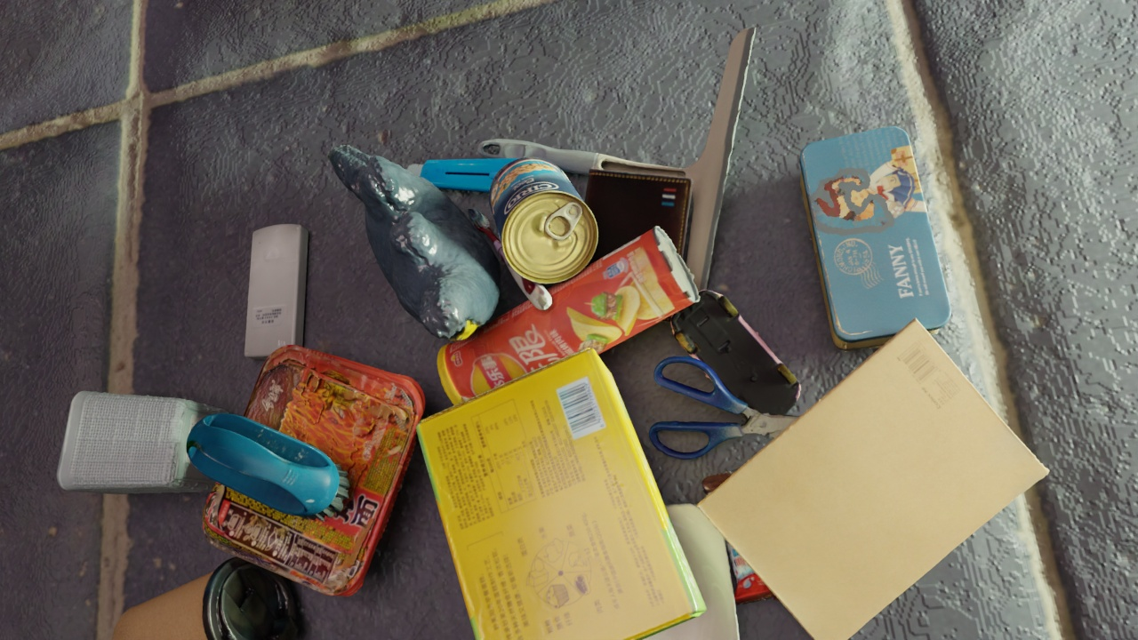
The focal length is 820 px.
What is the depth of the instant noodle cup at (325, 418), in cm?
70.9
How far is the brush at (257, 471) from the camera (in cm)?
64.0
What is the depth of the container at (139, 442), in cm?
75.6
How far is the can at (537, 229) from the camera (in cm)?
67.3
